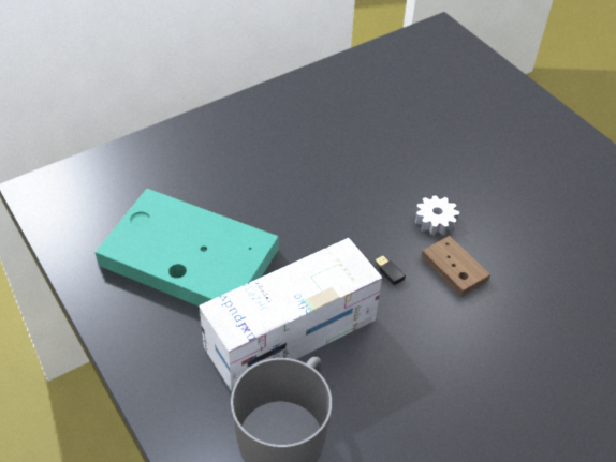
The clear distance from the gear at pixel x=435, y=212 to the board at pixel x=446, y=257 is 1.2 centimeters.
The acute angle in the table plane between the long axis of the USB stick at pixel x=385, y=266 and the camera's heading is 36 deg.
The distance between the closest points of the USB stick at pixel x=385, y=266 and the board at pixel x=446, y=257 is 4.0 centimeters.
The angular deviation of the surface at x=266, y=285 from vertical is 90 deg.
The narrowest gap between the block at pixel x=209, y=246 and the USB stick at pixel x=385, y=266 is 12.3 centimeters.
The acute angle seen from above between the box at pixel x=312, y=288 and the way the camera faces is 56 deg.
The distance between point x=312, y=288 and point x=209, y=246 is 17.3 centimeters.
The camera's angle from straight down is 41 deg.
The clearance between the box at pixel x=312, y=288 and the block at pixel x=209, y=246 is 1.7 centimeters.
